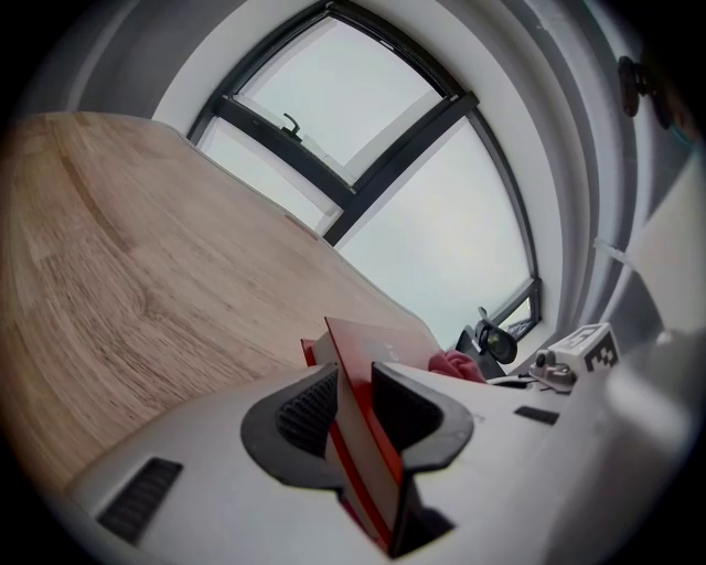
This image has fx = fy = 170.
> Between pixel column 306, row 275 and pixel column 303, row 216, which is nearer the lens?
Options: pixel column 303, row 216 | pixel column 306, row 275
pixel column 306, row 275
> If I'm looking through this camera, how far away is pixel column 352, row 369?
Options: 211 millimeters | 111 millimeters
111 millimeters
> distance from camera to pixel column 413, row 244?
Options: 124 millimeters | 940 millimeters | 479 millimeters | 244 millimeters
940 millimeters
